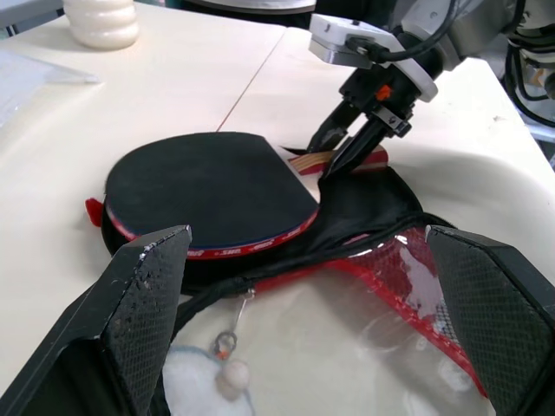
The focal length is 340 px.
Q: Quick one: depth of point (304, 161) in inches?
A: Depth: 12.4 inches.
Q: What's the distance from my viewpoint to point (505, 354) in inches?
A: Roughly 2.7 inches from the viewpoint.
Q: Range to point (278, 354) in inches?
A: About 8.4 inches from the camera.
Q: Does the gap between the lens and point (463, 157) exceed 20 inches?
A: No.
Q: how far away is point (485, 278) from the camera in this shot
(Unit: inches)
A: Point (485, 278) sits about 2.9 inches away.
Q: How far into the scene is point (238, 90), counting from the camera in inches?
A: Approximately 18.7 inches.
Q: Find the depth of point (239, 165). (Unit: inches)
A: It's roughly 11.9 inches from the lens.
